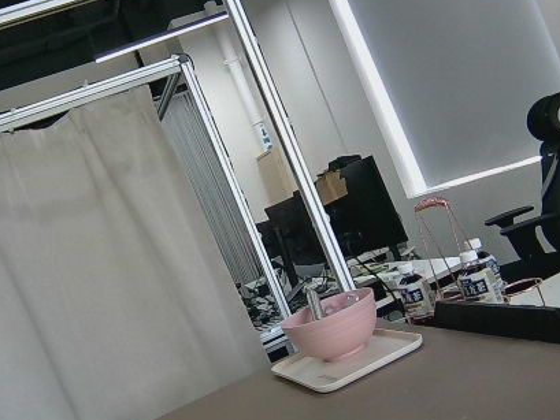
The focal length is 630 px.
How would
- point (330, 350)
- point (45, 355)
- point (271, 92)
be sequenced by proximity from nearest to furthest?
1. point (330, 350)
2. point (271, 92)
3. point (45, 355)

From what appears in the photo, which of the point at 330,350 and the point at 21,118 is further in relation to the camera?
the point at 21,118

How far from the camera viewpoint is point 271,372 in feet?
4.387

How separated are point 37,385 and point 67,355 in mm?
123

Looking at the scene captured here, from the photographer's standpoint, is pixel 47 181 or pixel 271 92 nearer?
pixel 271 92

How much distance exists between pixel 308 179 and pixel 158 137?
0.725 meters

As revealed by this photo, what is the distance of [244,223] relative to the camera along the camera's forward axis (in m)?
2.061

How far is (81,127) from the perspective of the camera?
196.6 centimetres

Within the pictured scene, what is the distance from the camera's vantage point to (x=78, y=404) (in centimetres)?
182.6

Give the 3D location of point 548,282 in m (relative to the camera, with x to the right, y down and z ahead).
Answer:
(0.654, 0.179, 1.585)

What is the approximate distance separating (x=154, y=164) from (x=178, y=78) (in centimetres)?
36.5

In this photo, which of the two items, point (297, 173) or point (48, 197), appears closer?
point (297, 173)

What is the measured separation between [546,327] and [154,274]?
1296 millimetres

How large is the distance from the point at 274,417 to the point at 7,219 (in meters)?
1.187

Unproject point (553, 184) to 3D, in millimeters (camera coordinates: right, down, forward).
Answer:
(1226, -114, 2936)

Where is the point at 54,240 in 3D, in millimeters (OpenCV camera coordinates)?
(-686, 91, 1883)

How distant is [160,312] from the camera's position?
193.3cm

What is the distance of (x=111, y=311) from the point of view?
6.221ft

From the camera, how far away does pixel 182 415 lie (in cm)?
127.5

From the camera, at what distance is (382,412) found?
88.2 cm

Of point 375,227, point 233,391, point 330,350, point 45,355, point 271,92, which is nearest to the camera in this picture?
point 330,350

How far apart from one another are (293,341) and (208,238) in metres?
0.841

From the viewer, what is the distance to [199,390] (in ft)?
6.306
